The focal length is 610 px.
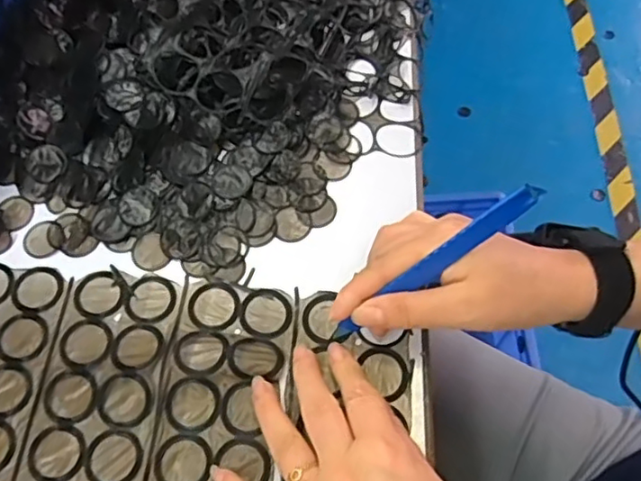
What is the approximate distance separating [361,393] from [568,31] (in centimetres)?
138.8

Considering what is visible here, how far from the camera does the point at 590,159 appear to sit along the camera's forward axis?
51.09 inches

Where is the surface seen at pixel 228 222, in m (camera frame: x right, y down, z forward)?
(-0.063, -0.012, 0.414)

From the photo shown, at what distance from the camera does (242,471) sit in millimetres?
346

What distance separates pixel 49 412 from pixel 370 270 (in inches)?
8.12

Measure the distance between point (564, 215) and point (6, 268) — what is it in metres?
1.091

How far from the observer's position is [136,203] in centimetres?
41.6

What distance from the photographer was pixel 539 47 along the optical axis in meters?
1.455

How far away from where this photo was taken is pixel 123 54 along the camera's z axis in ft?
1.479

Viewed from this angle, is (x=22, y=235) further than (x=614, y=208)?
No

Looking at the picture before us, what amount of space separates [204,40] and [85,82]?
94mm

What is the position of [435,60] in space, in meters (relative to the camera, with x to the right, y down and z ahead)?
(0.263, -0.412, 1.413)

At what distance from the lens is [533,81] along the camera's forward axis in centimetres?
140.3

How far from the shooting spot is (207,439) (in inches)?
13.88

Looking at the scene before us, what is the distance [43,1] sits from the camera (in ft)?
1.570

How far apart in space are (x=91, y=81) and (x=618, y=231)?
1093 millimetres

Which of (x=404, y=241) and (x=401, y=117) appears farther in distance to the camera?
(x=401, y=117)

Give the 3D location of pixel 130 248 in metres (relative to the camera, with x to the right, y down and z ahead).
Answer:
(-0.127, 0.005, 0.407)

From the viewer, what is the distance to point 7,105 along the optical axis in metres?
0.427

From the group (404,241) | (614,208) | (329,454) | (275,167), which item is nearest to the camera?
(329,454)

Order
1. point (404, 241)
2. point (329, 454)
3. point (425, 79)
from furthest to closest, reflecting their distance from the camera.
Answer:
point (425, 79)
point (404, 241)
point (329, 454)

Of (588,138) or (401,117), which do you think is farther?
(588,138)

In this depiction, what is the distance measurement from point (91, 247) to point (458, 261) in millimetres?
241
